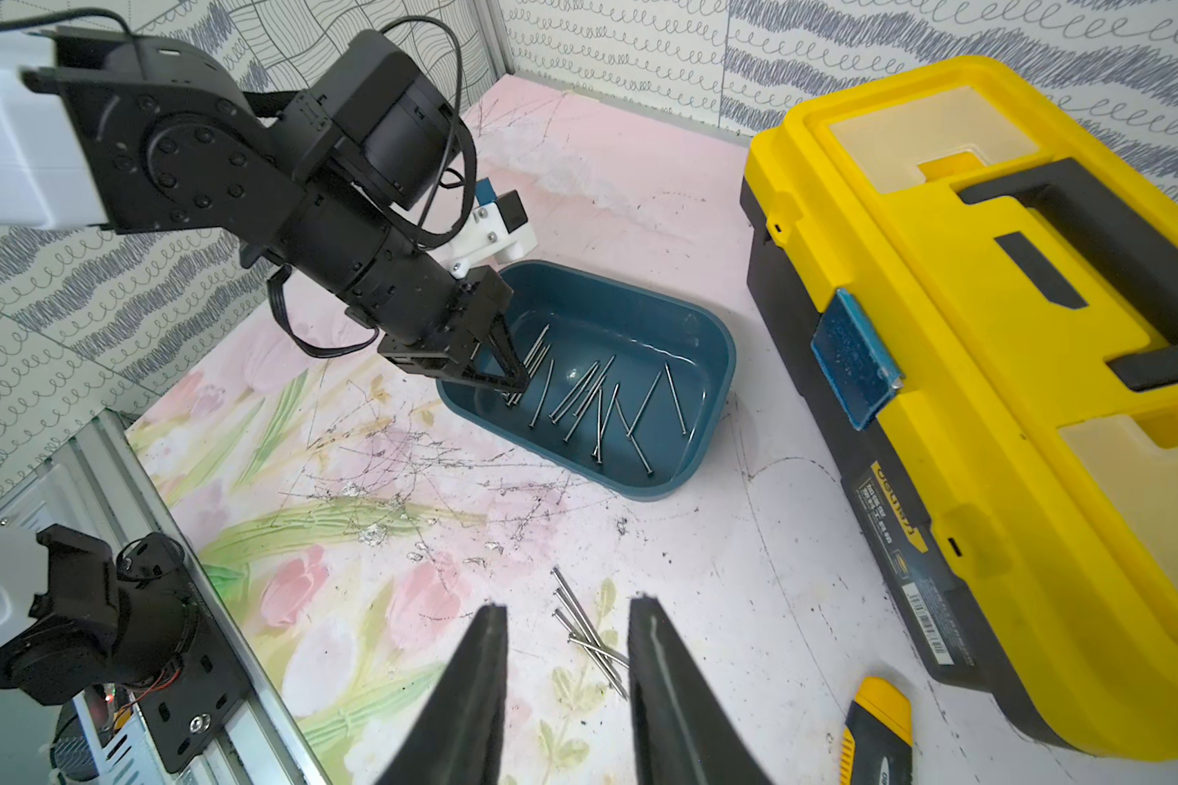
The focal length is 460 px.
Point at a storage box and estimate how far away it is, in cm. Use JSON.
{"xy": [1036, 469], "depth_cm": 19.0}
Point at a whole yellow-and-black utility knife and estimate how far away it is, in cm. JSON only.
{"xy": [879, 734], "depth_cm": 28.0}
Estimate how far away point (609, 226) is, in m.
0.550
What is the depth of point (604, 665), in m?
0.343
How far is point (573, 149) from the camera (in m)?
0.629
